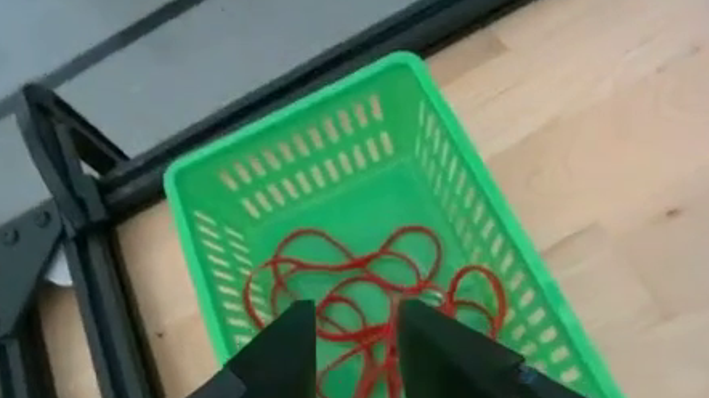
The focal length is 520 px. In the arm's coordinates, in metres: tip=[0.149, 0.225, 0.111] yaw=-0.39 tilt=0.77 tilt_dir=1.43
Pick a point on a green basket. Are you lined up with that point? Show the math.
Green basket: at (392, 212)
Going straight down, the gripper lands at: (396, 392)
Gap right in the image ≈ 0.004 m
Gap up in the image ≈ 0.078 m
Image right, in the arm's axes = (cos(yaw), sin(yaw)) = (cos(-0.39), sin(-0.39)) = (0.925, -0.380)
Image up, in the arm's axes = (-sin(yaw), cos(yaw)) = (0.380, 0.925)
Move = gap right · image right + gap up · image up = 0.004 · (0.925, -0.380) + 0.078 · (0.380, 0.925) = (0.033, 0.071) m
Target = tip + move = (0.149, 0.225) + (0.033, 0.071) = (0.182, 0.296) m
Distance to move = √(0.033² + 0.071²) = 0.078 m
Lined up (within 0.02 m)? 0.078 ≥ 0.02, so no
